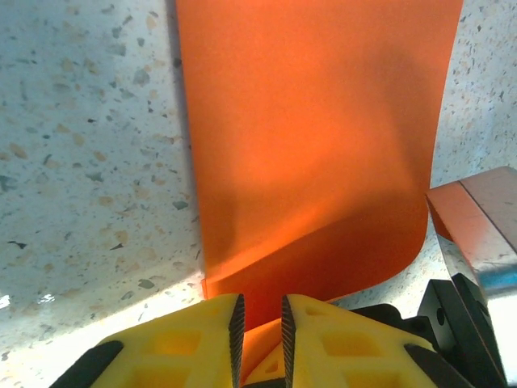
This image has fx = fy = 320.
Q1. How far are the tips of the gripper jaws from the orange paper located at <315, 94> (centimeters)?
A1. about 6.8 cm

